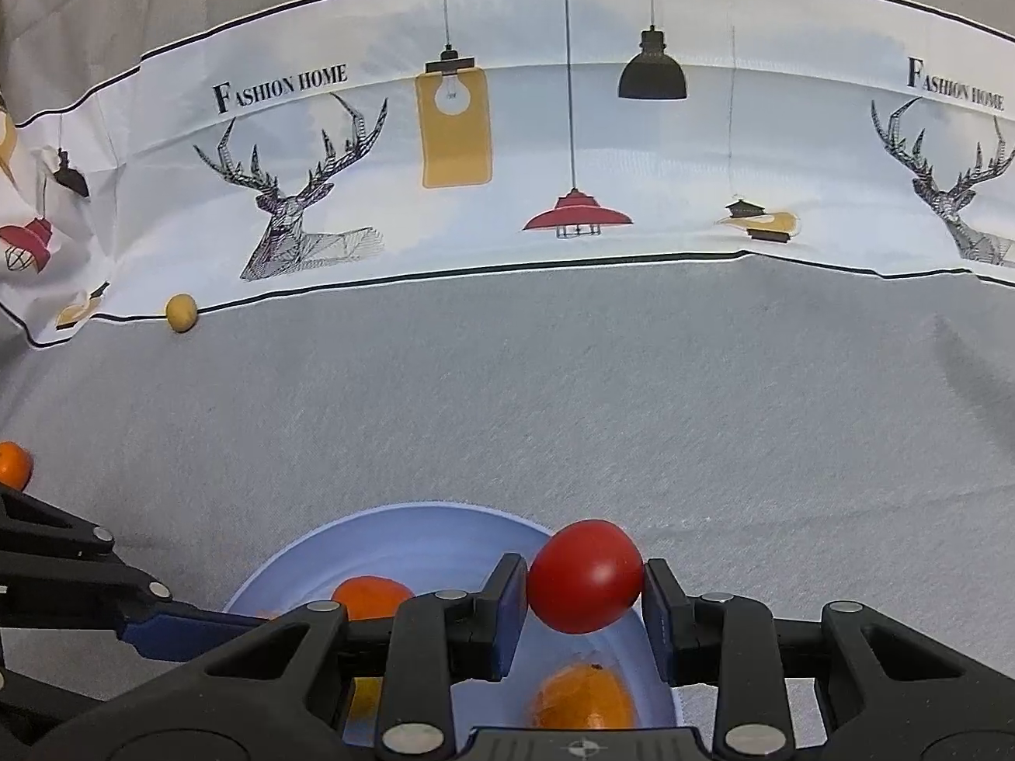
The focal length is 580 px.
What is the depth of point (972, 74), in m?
0.38
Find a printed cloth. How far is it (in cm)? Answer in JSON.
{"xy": [669, 146], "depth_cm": 44.9}
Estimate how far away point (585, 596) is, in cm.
12.9
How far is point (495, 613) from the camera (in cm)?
10.2
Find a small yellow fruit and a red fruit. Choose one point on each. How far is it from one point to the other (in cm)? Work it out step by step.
Small yellow fruit: pixel (181, 312), depth ≈ 34.6 cm
Red fruit: pixel (584, 585), depth ≈ 13.0 cm
Difference in the image plane ≈ 32.3 cm
Depth difference = 34.6 − 13.0 = 21.6 cm
Total distance = √(difference in the image plane² + depth difference²) = √(32.3² + 21.6²) = 38.9 cm
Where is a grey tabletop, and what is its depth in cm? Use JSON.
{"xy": [746, 411], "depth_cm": 30.9}
